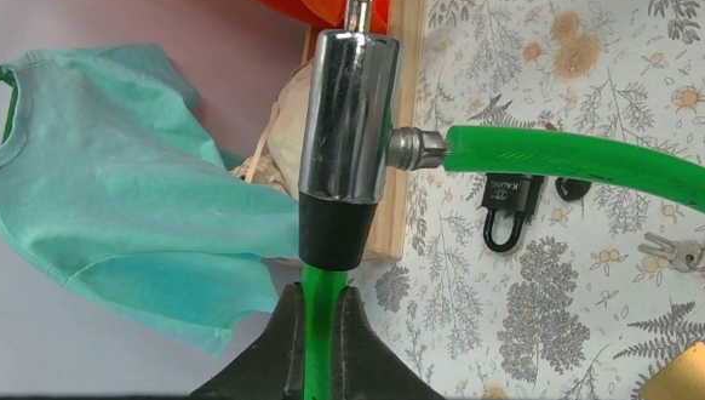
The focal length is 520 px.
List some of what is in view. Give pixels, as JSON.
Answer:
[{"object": "green cable", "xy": [317, 333]}]

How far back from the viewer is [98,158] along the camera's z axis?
1.701 feet

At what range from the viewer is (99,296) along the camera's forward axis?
0.397 meters

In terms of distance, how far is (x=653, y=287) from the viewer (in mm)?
398

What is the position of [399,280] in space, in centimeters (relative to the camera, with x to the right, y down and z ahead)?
(5.5, 9.8, 62.7)

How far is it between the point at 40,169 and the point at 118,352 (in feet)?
0.922

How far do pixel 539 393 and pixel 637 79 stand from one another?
0.280 metres

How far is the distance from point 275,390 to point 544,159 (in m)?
0.098

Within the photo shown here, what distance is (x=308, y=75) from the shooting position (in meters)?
0.734

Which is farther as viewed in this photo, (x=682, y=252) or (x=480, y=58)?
(x=480, y=58)

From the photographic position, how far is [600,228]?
0.444 m

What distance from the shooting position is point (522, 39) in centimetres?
57.2

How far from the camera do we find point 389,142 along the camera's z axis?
13.4 centimetres

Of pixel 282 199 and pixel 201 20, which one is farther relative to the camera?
pixel 201 20

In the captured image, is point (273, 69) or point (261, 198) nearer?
point (261, 198)

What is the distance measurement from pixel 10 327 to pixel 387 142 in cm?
62.0

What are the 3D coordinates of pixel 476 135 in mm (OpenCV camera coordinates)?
(32, -17, 138)

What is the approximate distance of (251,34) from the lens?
2.969ft
